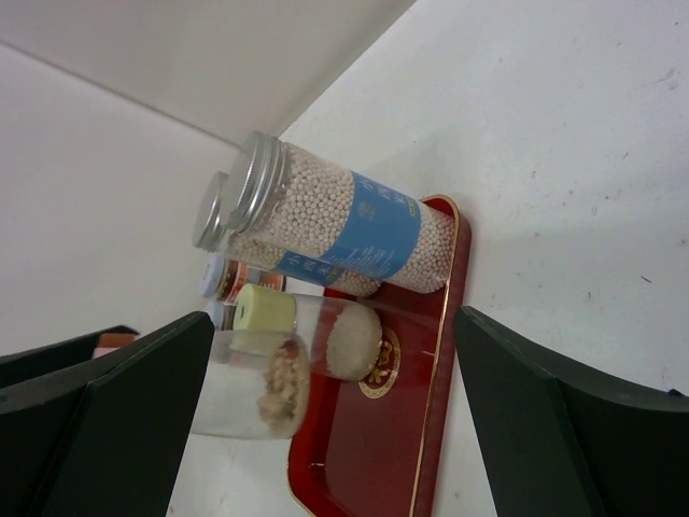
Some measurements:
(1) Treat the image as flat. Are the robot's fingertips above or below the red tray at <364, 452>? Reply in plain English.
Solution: In the image, the robot's fingertips are above the red tray at <364, 452>.
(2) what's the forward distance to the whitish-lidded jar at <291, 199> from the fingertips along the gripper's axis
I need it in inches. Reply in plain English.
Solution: Only counting the approach direction, the whitish-lidded jar at <291, 199> is forward of the fingertip plane by 3.5 inches.
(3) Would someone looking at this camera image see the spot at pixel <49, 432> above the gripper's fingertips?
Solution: No.
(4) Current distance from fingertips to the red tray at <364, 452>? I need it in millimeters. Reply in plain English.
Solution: Right now, the red tray at <364, 452> is 201 millimeters from the gripper tips.
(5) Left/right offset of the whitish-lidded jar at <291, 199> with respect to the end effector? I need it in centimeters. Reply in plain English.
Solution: Centering the tool tip on the whitish-lidded jar at <291, 199> calls for a sideways translation of 2.4 centimeters to the left.
